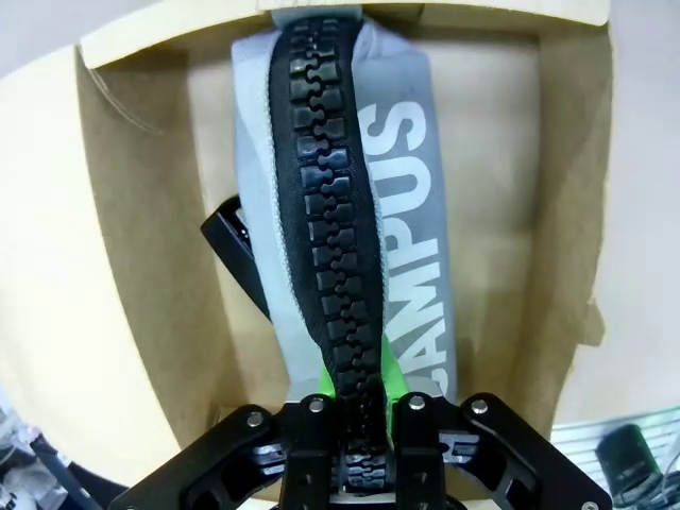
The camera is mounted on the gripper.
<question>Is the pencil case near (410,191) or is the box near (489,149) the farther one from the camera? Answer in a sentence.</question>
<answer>That would be the box.</answer>
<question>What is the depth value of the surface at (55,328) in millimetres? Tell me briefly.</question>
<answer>Depth: 154 millimetres.</answer>
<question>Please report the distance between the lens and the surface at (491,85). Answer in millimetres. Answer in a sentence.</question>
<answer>It's roughly 162 millimetres from the lens.</answer>
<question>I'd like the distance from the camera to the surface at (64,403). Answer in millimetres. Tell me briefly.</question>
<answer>178 millimetres, roughly.</answer>
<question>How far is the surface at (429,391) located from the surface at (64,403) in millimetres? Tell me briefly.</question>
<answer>~207 millimetres</answer>
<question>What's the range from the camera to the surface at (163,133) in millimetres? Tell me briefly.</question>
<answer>Depth: 165 millimetres.</answer>
